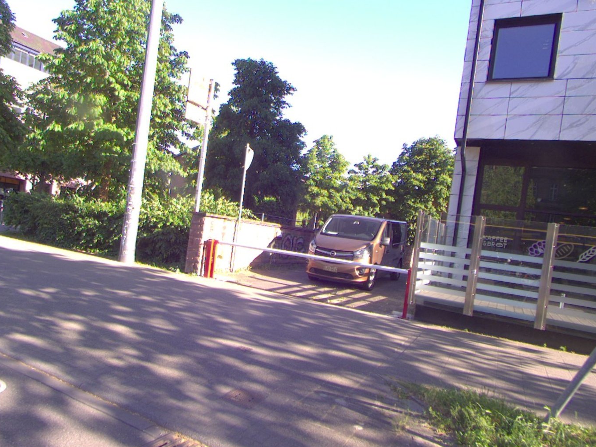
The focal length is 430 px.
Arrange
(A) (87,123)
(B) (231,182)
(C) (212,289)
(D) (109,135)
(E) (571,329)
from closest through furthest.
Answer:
(E) (571,329)
(C) (212,289)
(D) (109,135)
(A) (87,123)
(B) (231,182)

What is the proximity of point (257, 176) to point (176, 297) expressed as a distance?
16592 mm

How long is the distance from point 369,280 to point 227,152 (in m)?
14.2

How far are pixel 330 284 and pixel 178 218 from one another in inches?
188

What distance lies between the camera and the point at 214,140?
2350 centimetres

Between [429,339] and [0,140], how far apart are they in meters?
22.0

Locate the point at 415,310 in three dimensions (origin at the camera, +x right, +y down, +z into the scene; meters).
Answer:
(2.53, 1.80, 9.47)

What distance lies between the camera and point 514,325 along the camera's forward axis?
811 centimetres

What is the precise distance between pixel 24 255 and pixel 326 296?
7.82 m

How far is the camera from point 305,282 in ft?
39.5

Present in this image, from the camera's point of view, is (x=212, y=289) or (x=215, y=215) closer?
(x=212, y=289)

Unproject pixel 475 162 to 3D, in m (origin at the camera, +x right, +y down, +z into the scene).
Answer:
(5.00, -1.65, 12.64)

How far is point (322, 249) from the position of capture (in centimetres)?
1171

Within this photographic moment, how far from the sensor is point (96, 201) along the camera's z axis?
14.0 m

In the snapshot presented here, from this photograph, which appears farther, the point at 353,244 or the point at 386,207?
the point at 386,207

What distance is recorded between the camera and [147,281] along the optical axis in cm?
931

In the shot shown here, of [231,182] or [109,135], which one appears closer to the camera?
[109,135]

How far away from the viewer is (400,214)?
129 feet

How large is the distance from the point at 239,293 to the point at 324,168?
26.6 metres

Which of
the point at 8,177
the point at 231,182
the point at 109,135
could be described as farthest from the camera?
the point at 8,177

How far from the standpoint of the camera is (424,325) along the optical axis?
8.42 meters

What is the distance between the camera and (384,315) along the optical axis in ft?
29.8

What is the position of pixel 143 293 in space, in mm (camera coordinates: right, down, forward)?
(-2896, 1258, 7940)
